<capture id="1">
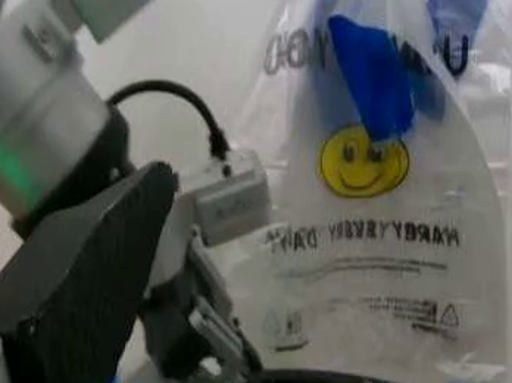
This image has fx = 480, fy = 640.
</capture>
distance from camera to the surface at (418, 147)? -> Looks like 46.8 centimetres.
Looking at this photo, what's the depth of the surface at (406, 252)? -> I'd say 48.7 centimetres.
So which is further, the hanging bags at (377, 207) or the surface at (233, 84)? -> I'd go with the surface at (233, 84).
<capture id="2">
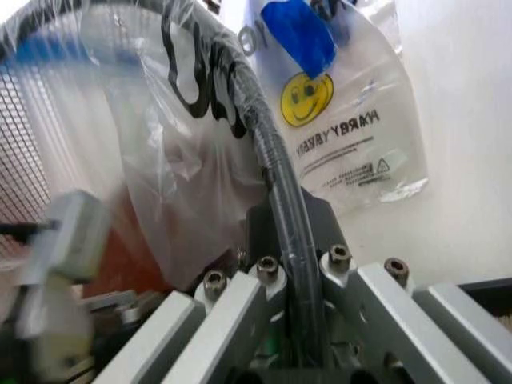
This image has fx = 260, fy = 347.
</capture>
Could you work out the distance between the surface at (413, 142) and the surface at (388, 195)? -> It comes to 7.0 centimetres.
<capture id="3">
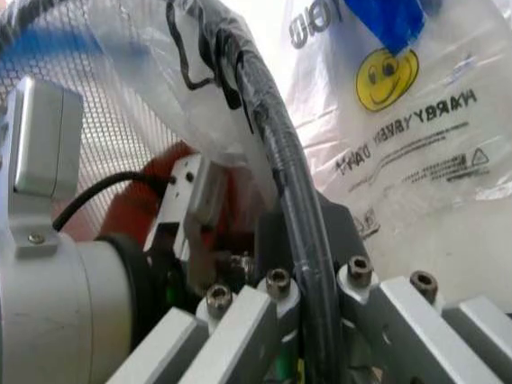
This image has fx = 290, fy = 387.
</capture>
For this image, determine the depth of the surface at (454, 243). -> That's 41.8 centimetres.
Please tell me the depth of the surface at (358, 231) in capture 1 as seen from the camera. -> Close to 49.8 centimetres.
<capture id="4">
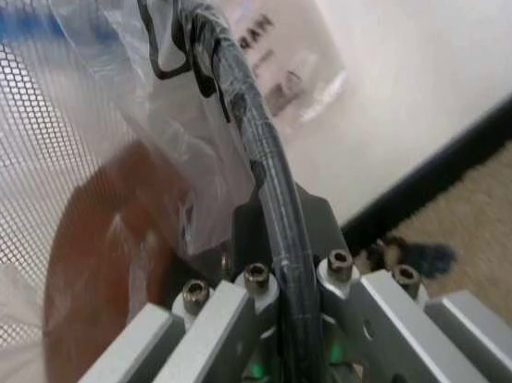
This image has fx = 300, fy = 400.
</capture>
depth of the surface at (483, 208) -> I'd say 40.0 centimetres.
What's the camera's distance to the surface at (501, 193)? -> Around 39.6 centimetres.
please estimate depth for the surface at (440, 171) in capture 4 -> It's 43.3 centimetres away.
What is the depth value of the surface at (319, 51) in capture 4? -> Looks like 36.8 centimetres.
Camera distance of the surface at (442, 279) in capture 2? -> 43.0 centimetres, roughly.
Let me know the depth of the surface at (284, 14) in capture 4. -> Approximately 35.3 centimetres.
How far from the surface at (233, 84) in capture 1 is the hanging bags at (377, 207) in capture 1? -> Estimated: 21.4 centimetres.
